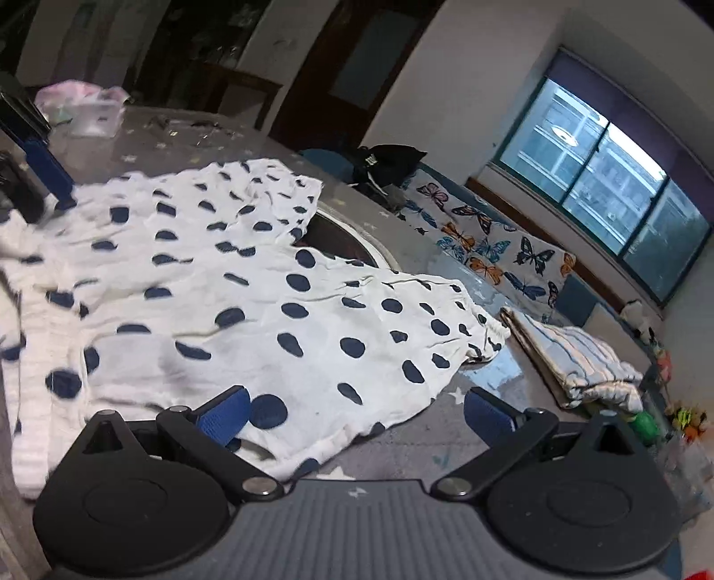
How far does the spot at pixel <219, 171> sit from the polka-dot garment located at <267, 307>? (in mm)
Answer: 274 millimeters.
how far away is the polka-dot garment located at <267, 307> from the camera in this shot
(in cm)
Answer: 22.1 centimeters.
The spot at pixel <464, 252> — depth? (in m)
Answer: 1.780 meters.
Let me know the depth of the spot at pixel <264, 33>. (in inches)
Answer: 86.6 inches.
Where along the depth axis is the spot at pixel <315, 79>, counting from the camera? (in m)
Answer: 2.289 meters.
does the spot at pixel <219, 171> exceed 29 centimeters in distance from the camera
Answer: Yes.
